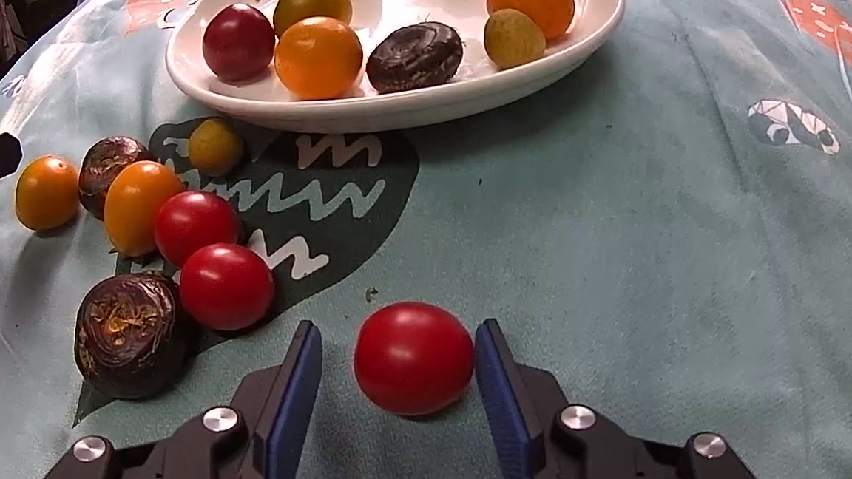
<question>If a portrait-mode effect kept the foreground crisp and blurred the background, which of the red tomato near column 412, row 357 or the orange near column 317, row 54 would end up sharper?</question>
<answer>The red tomato.</answer>
<question>In pixel coordinates with the origin at the top-left and y increasing downward, which has the smaller y value: the orange near column 317, row 54 or the red tomato near column 412, row 357?</question>
<answer>The orange.</answer>
<question>If each object's y is its pixel distance from the top edge of the image, which is farther from zero, the orange near column 317, row 54 or the red tomato near column 412, row 357?</question>
<answer>The red tomato.</answer>
<question>If a sonar at the camera pinged, whose echo would come back first, the red tomato near column 412, row 357 or the orange near column 317, row 54?</question>
<answer>The red tomato.</answer>
